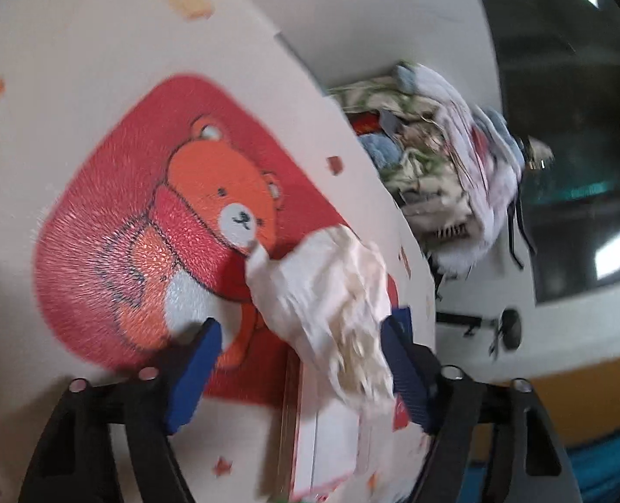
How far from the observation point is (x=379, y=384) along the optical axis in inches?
5.00

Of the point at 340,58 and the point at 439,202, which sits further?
the point at 340,58

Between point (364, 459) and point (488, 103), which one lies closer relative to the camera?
point (364, 459)

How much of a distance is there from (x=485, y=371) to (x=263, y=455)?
56.22 inches

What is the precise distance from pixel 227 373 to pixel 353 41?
1040 millimetres

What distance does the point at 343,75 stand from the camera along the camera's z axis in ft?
2.922

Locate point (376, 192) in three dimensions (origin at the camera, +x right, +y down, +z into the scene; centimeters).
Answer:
(9.7, -8.6, 37.8)

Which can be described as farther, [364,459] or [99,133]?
[364,459]

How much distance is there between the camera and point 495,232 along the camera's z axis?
79.0cm

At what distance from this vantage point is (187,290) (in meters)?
0.119

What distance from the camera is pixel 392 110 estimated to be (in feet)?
2.686

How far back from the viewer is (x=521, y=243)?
1.177 metres

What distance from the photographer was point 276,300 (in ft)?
0.387

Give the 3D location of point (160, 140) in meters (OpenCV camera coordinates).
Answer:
(-0.077, -0.058, 0.114)

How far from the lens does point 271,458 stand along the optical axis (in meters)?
0.135

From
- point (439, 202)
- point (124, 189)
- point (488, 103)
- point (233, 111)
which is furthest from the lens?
point (488, 103)

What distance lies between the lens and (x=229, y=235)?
0.146 meters

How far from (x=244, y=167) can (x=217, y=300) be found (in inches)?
3.46

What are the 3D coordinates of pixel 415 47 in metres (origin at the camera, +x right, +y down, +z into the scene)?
(0.403, -0.756, 0.721)

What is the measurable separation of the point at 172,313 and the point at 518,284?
1608 mm

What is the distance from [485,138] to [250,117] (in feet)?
3.477

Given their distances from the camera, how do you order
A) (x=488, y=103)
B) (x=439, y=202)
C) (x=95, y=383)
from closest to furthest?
(x=95, y=383)
(x=439, y=202)
(x=488, y=103)

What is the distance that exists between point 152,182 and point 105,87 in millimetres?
62
